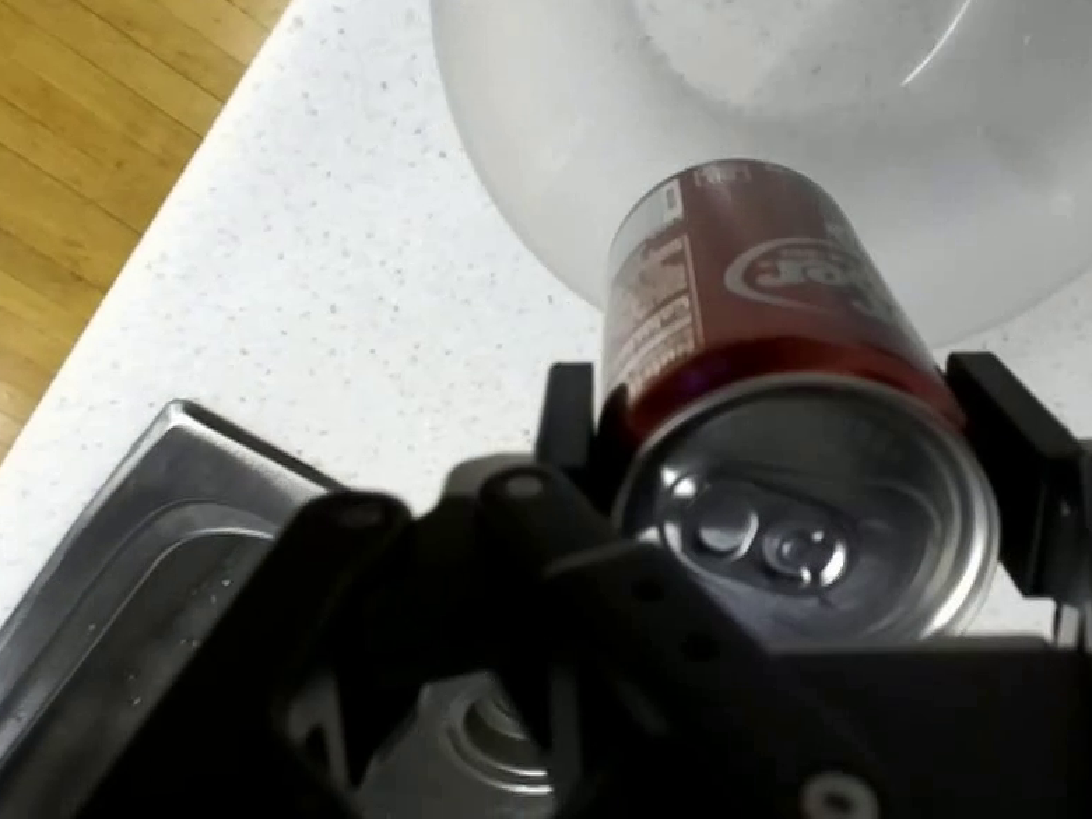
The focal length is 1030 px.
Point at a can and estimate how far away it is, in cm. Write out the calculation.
Position in the image: (807, 488)
Edges: (608, 419), (947, 388)
Size in the image = sqrt((947 - 608)^2 + (419 - 388)^2) = 340 px
Physical size: about 4.6 cm
Distance = focal length * physical size / size in the image = 1030 * 4.6 / 340 = 13.9 cm
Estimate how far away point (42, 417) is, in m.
0.43
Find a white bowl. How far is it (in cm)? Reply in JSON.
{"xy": [919, 3], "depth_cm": 33.0}
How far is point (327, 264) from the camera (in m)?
0.39
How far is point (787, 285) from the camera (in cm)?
15.4
